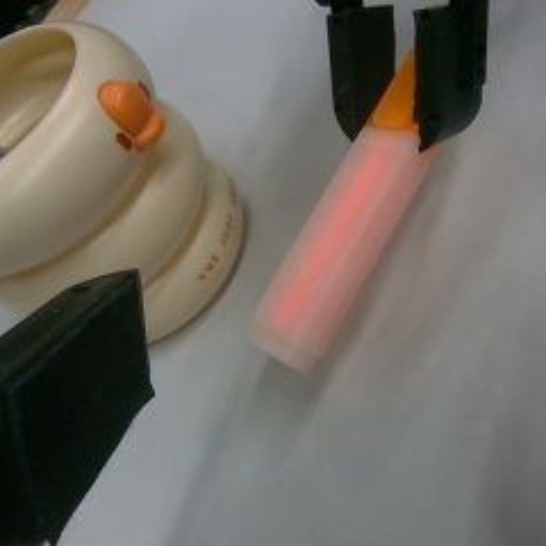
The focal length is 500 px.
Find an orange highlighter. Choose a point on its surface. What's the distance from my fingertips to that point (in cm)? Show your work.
Where the fingertips would meet: at (371, 306), depth ≈ 11.4 cm
Orange highlighter: at (337, 246), depth ≈ 15.1 cm
Ahead = object depth − fingertip depth = 15.1 − 11.4 = 3.7 cm
Right of the fingertips ≈ -0.7 cm
Down from the fingertips ≈ -1.6 cm
Total distance = √(ahead² + right² + down²) = √(3.7² + (-0.7)² + (-1.6)²) = 4.1 cm
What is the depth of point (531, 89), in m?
0.215
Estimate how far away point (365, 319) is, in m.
0.189
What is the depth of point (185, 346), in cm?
21.1
